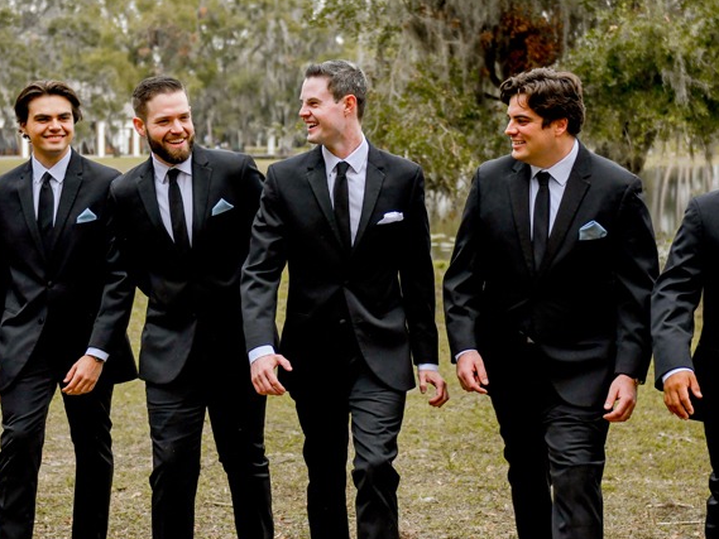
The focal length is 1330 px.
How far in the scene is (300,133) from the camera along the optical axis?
799 inches

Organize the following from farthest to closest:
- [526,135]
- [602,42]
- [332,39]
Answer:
[332,39]
[602,42]
[526,135]

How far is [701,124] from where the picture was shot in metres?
14.0

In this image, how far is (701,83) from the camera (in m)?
13.5

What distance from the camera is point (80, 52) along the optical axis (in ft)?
201

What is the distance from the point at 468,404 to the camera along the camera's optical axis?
11.0m

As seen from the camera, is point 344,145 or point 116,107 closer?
point 344,145

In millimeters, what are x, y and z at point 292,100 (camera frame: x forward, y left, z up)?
(55560, 2801, 7075)

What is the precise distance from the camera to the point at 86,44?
204 ft

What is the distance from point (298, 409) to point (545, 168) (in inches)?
50.4

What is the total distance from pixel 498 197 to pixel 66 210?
1.70 meters

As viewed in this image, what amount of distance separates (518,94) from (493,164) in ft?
0.91

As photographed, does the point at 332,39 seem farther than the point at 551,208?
Yes

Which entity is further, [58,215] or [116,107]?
[116,107]

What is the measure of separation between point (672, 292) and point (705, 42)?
9.78 metres

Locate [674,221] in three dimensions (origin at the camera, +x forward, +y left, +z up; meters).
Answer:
(41.00, -9.65, 1.47)

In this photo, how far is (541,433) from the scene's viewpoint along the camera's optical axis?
4851 mm

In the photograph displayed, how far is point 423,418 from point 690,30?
5541 millimetres

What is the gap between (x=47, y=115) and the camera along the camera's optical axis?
16.6ft

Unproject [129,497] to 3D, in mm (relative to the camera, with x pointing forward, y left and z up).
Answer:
(7457, 1293, -1285)

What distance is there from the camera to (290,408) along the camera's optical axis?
36.0 ft

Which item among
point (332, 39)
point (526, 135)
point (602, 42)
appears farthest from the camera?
point (332, 39)

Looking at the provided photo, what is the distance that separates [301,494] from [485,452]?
69.7 inches
